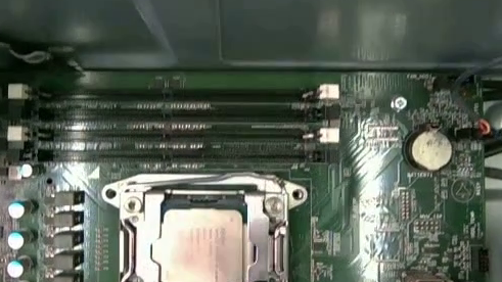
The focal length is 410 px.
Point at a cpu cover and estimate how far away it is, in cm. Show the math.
Pixel: (137, 233)
Opposite edges: (121, 253), (287, 253)
Span in the image = 287 - 121 = 166 px
True span: about 8.2 cm
Depth = focal length * true span / span in the image = 410 * 8.2 / 166 = 20.3 cm
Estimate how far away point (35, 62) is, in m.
0.196
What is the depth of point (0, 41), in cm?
17.0
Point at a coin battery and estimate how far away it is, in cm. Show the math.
Pixel: (428, 147)
Opposite edges: (403, 148), (452, 148)
Span in the image = 452 - 403 = 49 px
True span: about 2.4 cm
Depth = focal length * true span / span in the image = 410 * 2.4 / 49 = 20.1 cm
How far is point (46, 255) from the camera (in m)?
0.203
